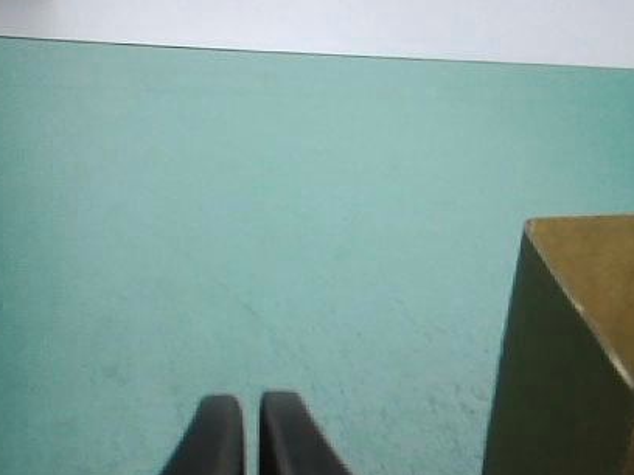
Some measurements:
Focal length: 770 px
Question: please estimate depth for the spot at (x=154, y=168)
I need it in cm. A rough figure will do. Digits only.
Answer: 53

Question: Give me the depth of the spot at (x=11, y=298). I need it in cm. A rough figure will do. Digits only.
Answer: 43

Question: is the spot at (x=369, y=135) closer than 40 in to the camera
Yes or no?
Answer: yes

